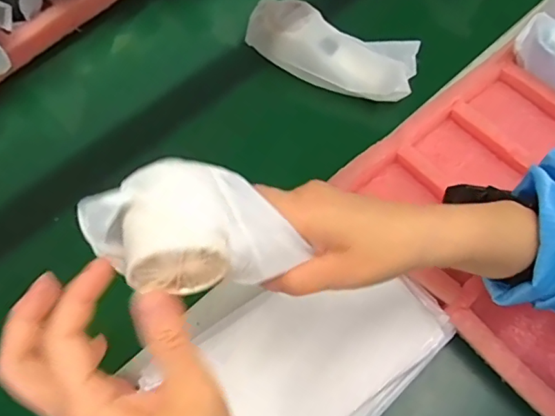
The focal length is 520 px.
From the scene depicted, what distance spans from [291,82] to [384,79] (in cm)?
13.1

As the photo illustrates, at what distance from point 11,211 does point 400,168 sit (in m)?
0.543

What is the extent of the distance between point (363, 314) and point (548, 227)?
0.542ft

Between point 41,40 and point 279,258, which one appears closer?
point 279,258

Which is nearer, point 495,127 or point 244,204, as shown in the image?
point 244,204

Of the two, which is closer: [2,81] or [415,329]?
[415,329]

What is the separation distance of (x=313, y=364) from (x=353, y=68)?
1.076ft

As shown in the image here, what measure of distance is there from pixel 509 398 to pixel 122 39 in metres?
0.646

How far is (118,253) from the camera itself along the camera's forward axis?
29.1 cm

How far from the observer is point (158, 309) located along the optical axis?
24.5 centimetres

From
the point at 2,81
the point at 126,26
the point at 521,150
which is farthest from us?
the point at 126,26

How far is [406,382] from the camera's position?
1.373 ft

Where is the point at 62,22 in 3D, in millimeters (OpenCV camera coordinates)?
(-260, -227, 677)

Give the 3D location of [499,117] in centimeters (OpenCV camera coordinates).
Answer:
(23.6, -9.6, 52.9)

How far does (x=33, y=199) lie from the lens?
754 millimetres

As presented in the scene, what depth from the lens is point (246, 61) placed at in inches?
25.49

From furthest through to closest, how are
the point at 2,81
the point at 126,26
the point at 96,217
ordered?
the point at 126,26 > the point at 2,81 > the point at 96,217

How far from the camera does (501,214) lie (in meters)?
0.369

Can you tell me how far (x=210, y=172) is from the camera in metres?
0.298

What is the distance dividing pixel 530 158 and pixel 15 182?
64.2 centimetres

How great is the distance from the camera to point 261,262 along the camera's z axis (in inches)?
12.15

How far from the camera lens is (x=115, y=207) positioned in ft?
0.881
